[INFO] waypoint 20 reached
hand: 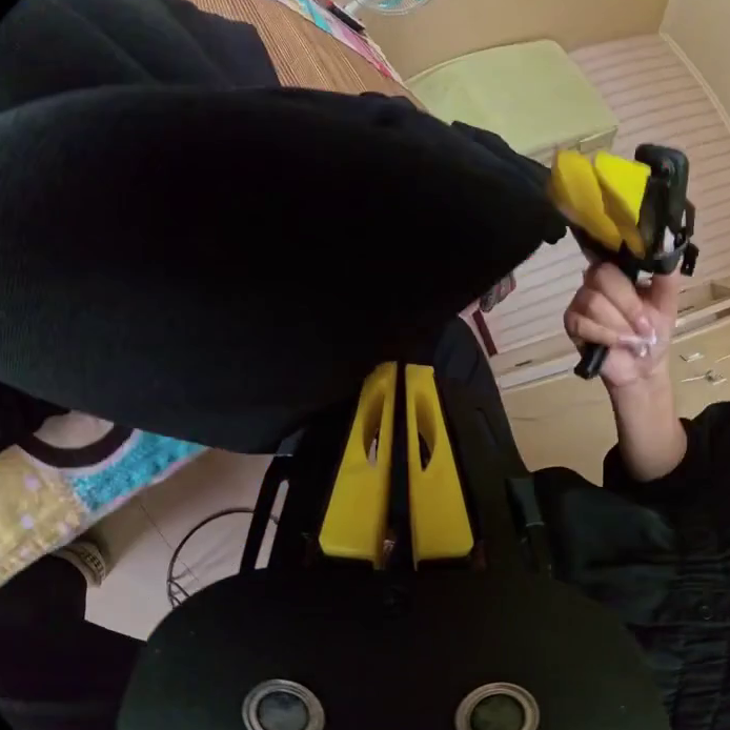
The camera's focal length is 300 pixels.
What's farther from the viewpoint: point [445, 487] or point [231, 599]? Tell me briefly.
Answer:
Point [445, 487] sits farther back.
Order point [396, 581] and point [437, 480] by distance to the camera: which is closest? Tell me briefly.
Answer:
Point [396, 581] is closer to the camera.
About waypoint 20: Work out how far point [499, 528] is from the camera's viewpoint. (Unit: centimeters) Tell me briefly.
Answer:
The camera is 6.0 centimetres from point [499, 528].
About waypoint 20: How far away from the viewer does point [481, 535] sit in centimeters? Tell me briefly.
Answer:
About 5.9 centimetres from the camera.
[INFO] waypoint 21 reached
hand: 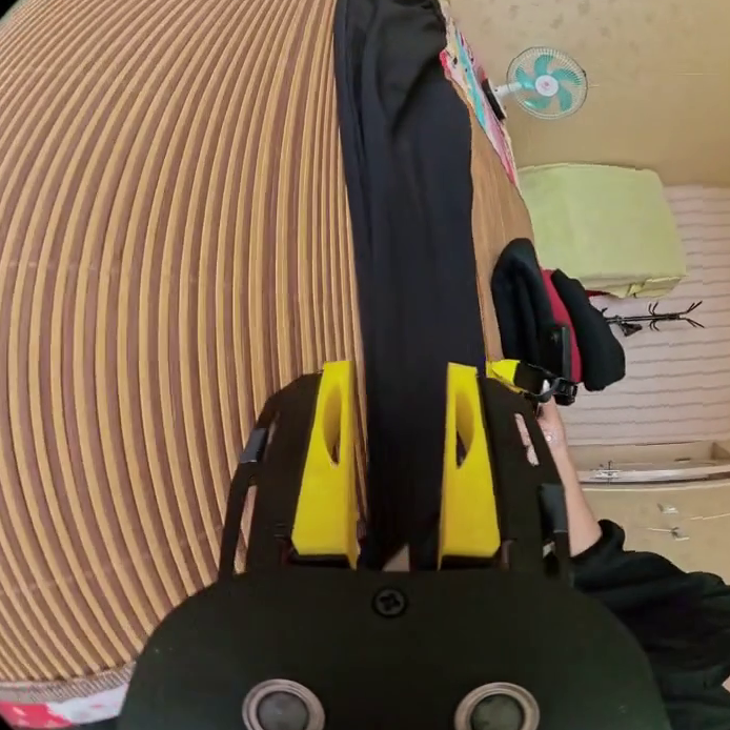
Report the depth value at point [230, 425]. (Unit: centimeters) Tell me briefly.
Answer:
The camera is 13.9 centimetres from point [230, 425].
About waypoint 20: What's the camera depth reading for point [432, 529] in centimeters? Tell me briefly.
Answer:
It's about 6.2 centimetres away.
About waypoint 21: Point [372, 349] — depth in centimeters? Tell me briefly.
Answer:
Around 23.1 centimetres.
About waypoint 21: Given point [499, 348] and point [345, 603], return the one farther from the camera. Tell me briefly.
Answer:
Point [499, 348] is further.
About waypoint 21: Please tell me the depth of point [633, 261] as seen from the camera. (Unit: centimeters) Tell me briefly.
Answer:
Its depth is about 134.6 centimetres.
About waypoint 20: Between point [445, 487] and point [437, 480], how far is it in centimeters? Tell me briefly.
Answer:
About 0.3 centimetres apart.
